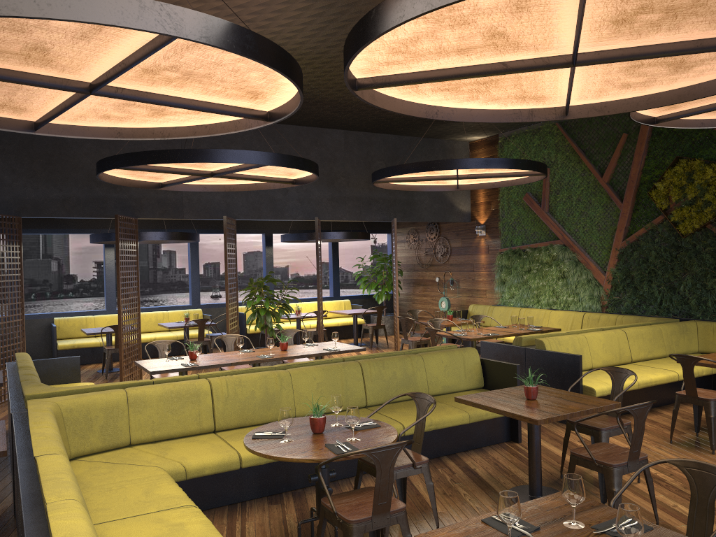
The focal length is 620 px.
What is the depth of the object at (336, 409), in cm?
430.7
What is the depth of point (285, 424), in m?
3.901
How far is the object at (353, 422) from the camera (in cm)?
394.0
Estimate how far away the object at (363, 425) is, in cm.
424.4
